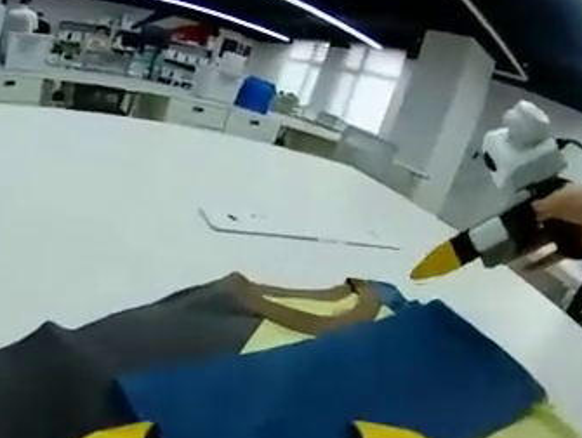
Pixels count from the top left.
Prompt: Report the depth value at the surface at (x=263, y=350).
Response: Close to 19.8 cm.

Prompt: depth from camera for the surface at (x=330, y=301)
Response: Looks like 28.5 cm.

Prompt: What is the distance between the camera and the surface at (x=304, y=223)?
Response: 46.5 cm from the camera.

